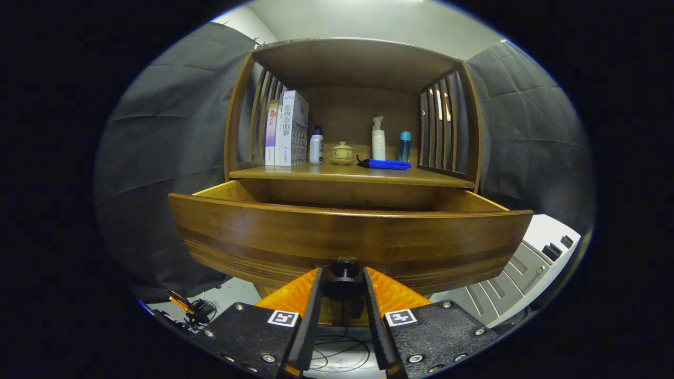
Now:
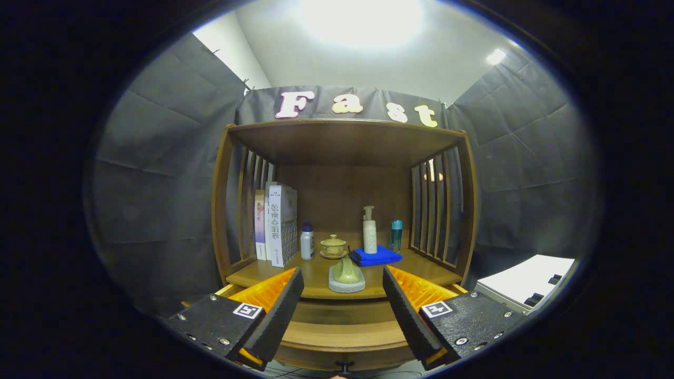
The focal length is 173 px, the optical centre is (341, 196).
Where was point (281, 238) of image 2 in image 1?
[292, 136]
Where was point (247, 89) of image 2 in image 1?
[257, 45]
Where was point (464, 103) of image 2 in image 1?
[475, 63]
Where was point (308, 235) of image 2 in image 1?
[318, 137]
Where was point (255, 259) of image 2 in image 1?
[263, 164]
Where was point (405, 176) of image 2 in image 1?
[414, 101]
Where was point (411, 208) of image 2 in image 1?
[420, 130]
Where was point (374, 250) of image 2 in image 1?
[382, 158]
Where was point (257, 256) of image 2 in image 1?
[265, 161]
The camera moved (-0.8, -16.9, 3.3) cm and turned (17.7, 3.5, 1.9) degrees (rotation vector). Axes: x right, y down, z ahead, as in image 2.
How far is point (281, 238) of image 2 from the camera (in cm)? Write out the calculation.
Match in image 1: (292, 136)
Lens distortion: too large to triangulate
Depth ≈ 42.4 cm
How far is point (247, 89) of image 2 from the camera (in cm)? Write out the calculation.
Match in image 1: (257, 45)
Lens distortion: too large to triangulate
Depth ≈ 121.7 cm
